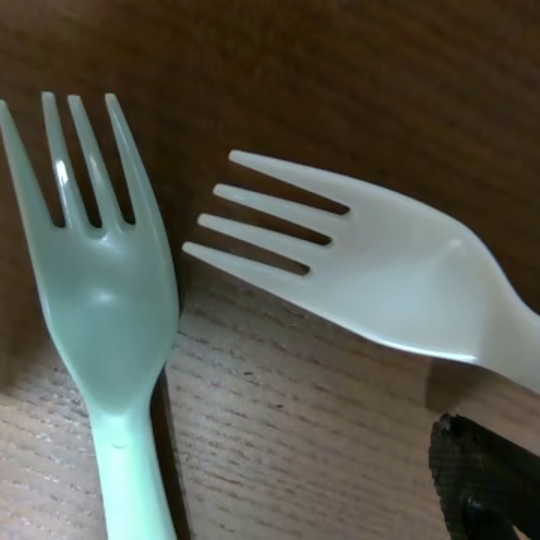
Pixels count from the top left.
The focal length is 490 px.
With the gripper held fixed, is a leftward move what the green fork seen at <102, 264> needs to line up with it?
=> No
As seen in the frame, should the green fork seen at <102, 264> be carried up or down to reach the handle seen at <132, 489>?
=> Down
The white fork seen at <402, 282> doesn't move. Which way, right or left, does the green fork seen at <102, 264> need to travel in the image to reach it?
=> Right
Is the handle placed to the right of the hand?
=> No
